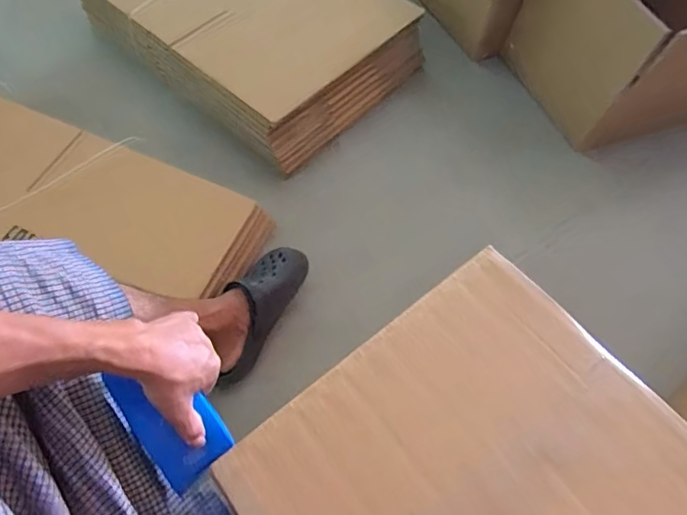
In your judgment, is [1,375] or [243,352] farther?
[243,352]

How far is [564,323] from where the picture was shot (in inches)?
22.23

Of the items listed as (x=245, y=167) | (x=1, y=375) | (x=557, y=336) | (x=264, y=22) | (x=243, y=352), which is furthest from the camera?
(x=264, y=22)

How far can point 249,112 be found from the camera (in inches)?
35.65

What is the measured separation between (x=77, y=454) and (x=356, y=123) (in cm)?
80.1

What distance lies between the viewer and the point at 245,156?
93.0 centimetres

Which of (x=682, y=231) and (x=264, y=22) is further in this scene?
(x=682, y=231)

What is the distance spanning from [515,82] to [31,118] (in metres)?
1.085

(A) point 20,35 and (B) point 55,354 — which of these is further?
(A) point 20,35

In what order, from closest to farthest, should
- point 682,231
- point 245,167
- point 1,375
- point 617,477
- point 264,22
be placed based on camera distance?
point 1,375
point 617,477
point 245,167
point 264,22
point 682,231

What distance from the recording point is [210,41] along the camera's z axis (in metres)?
1.000

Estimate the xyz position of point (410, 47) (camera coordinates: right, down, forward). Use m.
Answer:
(0.143, -0.461, 1.078)

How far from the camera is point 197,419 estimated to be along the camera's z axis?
49.6 centimetres

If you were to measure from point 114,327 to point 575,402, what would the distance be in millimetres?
454

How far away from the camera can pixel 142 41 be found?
40.03 inches

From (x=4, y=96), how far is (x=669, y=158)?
1694 millimetres

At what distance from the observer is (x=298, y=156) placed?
0.970m

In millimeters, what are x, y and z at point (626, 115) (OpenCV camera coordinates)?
(583, -298, 1079)

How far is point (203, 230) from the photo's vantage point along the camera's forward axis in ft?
2.774

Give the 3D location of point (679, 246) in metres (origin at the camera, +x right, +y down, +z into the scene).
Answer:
(1.013, -0.041, 1.625)

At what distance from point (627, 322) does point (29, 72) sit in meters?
1.409

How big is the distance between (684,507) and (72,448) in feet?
1.823

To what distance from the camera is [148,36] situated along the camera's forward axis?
3.246ft
